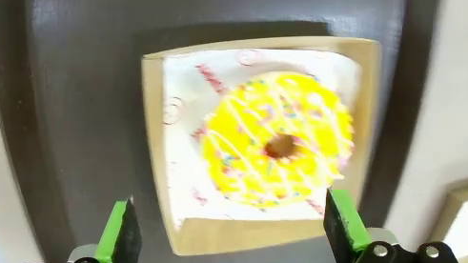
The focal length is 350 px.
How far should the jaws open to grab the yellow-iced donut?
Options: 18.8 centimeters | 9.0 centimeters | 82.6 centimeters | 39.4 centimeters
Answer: 9.0 centimeters
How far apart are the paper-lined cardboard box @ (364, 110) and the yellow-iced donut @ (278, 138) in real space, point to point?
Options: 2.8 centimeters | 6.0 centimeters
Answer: 6.0 centimeters
